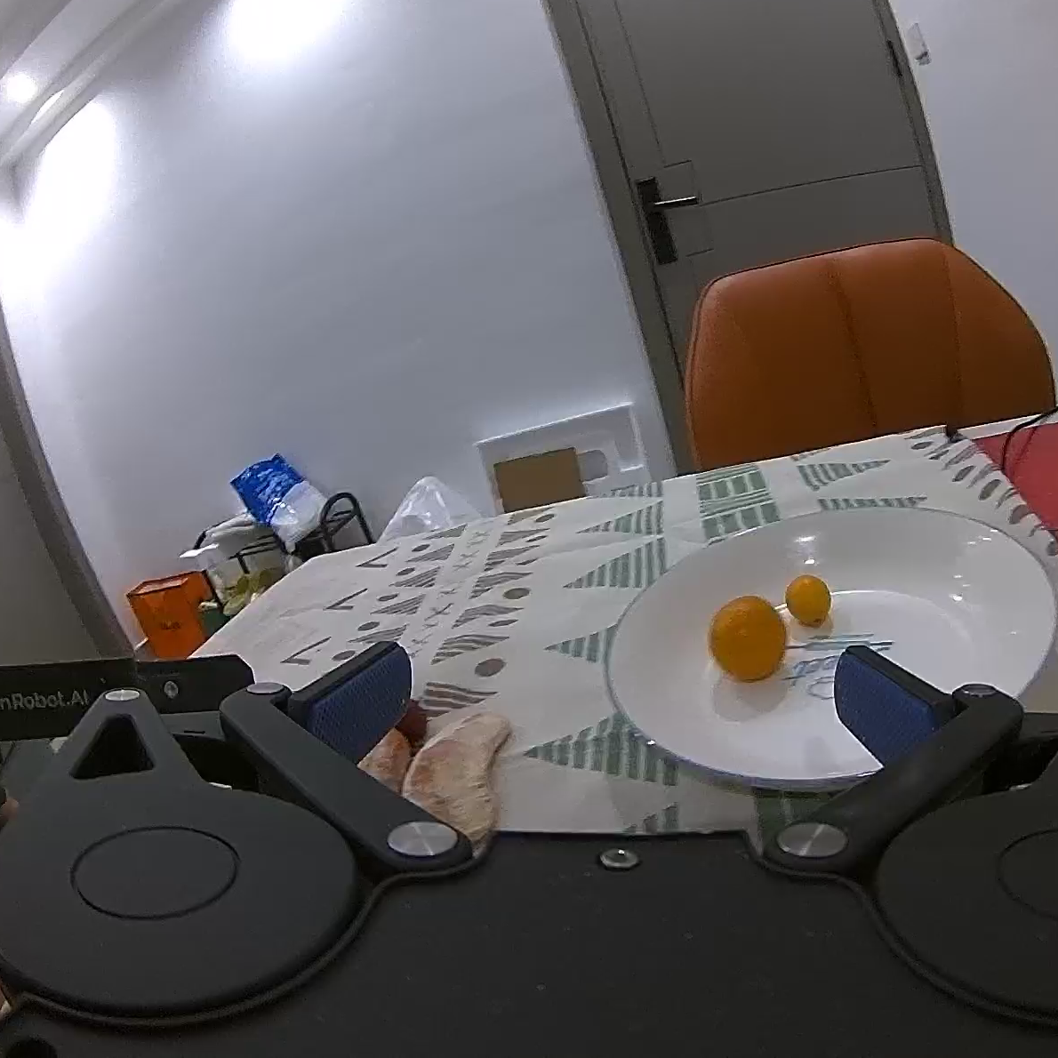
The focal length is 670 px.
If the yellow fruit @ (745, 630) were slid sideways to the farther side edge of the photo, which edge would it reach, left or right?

Left.

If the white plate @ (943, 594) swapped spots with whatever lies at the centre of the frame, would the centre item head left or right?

Right.

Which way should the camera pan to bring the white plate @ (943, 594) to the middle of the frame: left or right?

Right.

